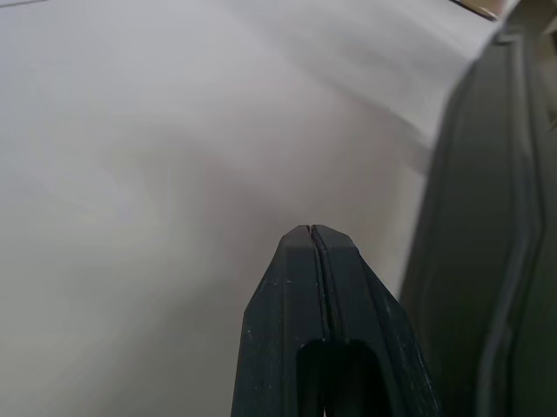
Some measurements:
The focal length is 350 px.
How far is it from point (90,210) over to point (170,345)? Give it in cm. 5.2
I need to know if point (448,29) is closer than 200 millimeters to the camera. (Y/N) N
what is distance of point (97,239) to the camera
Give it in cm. 10.7
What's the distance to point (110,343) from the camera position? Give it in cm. 9.1
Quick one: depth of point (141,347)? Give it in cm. 9.2
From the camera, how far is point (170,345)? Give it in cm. 9.4
